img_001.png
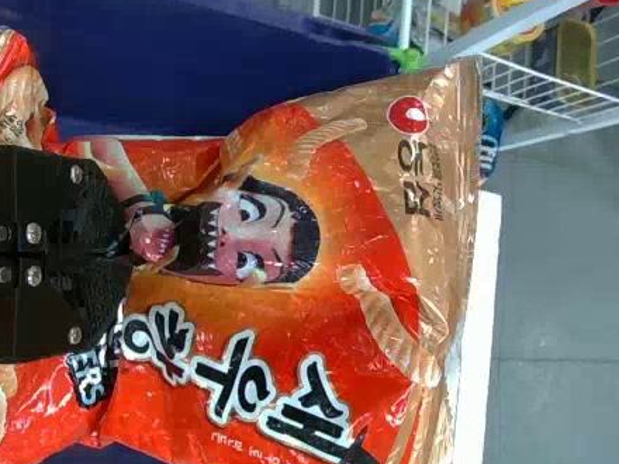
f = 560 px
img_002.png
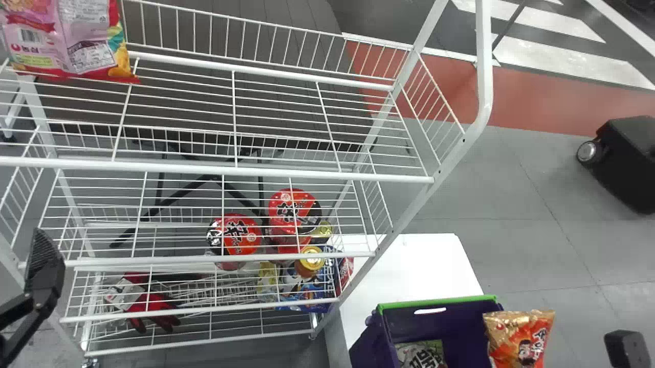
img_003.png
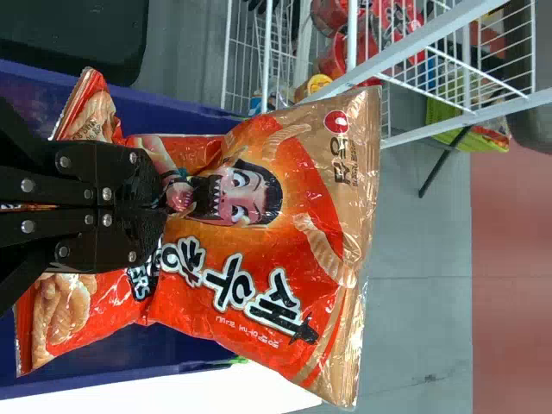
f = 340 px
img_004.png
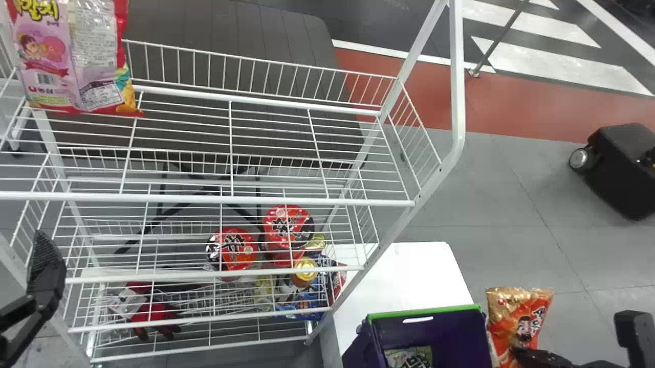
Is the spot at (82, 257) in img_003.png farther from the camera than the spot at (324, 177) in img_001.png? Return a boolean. false
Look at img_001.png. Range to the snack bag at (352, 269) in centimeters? 15.8
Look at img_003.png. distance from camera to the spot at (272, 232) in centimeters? 16.4
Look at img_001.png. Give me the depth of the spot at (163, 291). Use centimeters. 18.3
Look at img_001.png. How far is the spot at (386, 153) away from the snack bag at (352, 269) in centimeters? 3.6
